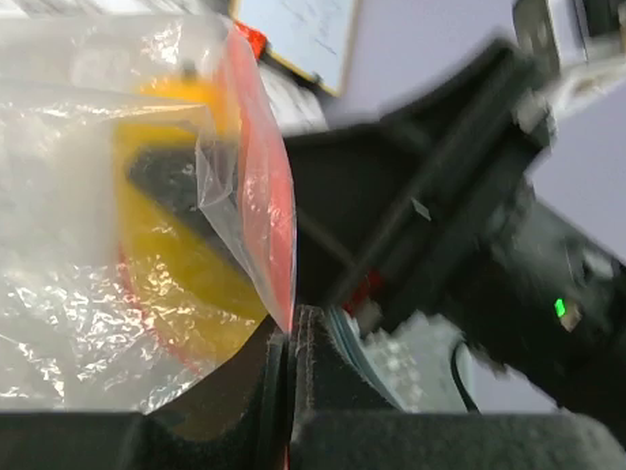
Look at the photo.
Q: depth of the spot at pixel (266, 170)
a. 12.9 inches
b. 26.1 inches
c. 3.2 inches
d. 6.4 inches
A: d. 6.4 inches
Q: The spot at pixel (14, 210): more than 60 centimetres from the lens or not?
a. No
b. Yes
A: a. No
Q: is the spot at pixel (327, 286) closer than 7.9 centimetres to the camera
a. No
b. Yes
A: a. No
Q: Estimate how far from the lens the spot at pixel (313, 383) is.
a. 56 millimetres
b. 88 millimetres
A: b. 88 millimetres
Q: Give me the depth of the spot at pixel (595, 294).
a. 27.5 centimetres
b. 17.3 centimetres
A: b. 17.3 centimetres
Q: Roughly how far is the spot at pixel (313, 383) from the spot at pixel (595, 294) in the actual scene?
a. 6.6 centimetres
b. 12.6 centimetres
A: b. 12.6 centimetres
